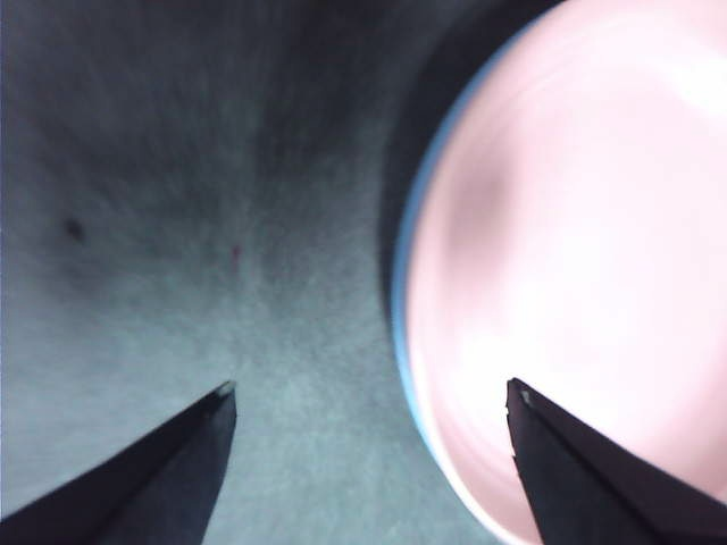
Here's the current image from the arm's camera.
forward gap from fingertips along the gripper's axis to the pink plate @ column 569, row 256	8 cm
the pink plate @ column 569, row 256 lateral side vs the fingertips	right
